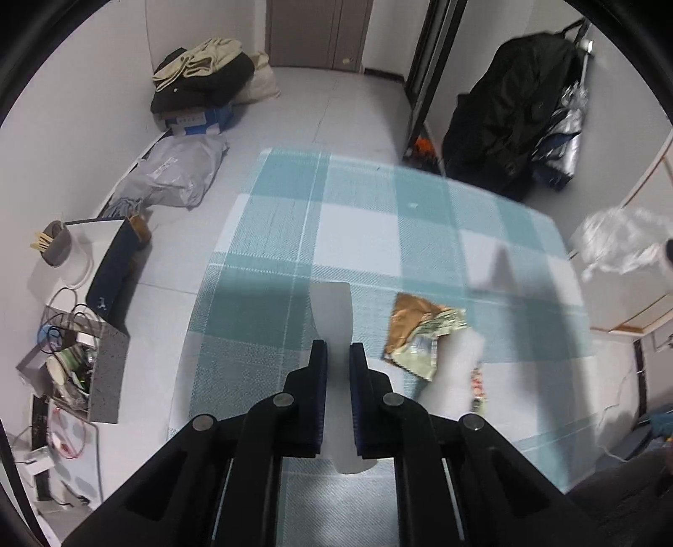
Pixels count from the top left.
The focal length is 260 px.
Input: Does point (x=267, y=280) or the grey bag seen at (x=177, y=173) sit farther from the camera?
Output: the grey bag seen at (x=177, y=173)
Input: What's the range from the camera to the dark blue box seen at (x=114, y=269)?
Output: 44.1 centimetres
Input: What's the straight distance from the red-printed wrapper seen at (x=478, y=383) over to the long white translucent strip seen at (x=332, y=307)?
Output: 13.4 centimetres
